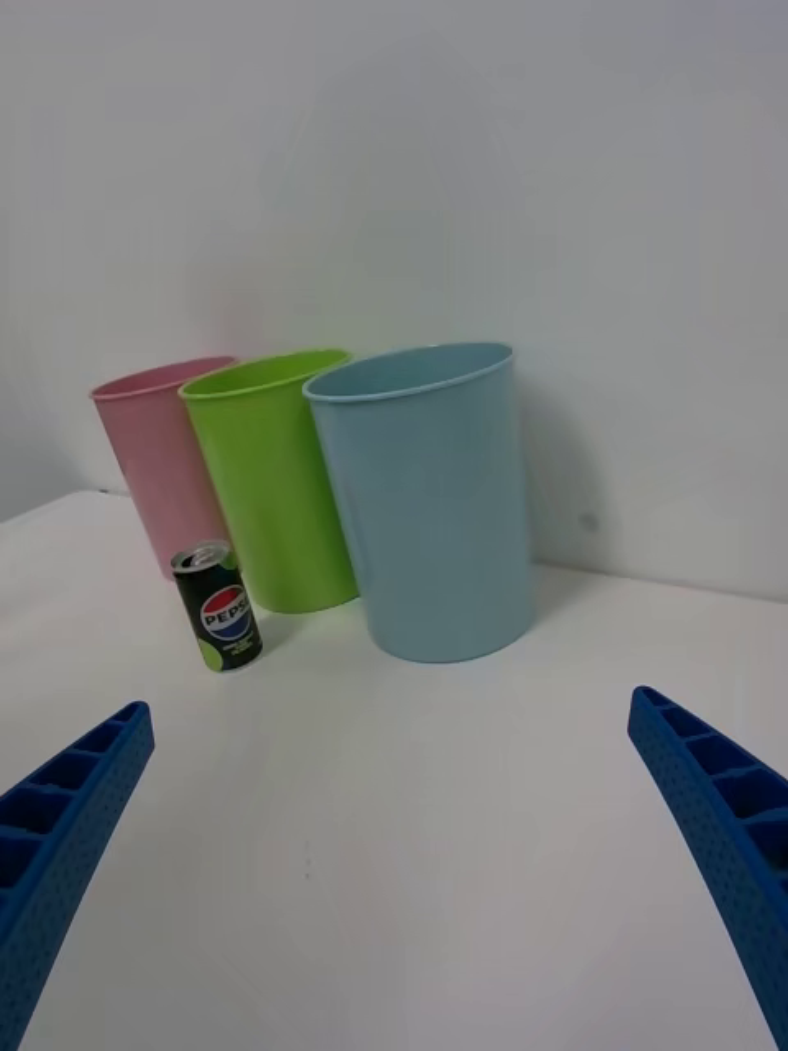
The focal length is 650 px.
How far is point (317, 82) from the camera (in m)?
0.558
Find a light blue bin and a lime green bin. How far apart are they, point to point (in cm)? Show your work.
Light blue bin: pixel (427, 477), depth: about 44.6 cm
Lime green bin: pixel (258, 439), depth: about 55.1 cm
Difference in the image plane: about 14.3 cm
Depth difference = 55.1 - 44.6 = 10.5 cm
Total distance = sqrt(difference in the image plane^2 + depth difference^2) = sqrt(14.3^2 + 10.5^2) = 17.7 cm
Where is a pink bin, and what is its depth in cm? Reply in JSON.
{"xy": [151, 436], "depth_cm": 65.3}
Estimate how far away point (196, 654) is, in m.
0.594
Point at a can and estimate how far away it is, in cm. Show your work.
Position in the image: (212, 588)
Opposite edges: (197, 546), (240, 665)
Size in pixels = sqrt((240 - 197)^2 + (665 - 546)^2) = 127 px
True size: about 10.8 cm
Depth = focal length * true size / size in pixels = 650 * 10.8 / 127 = 55.3 cm
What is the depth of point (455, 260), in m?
0.553
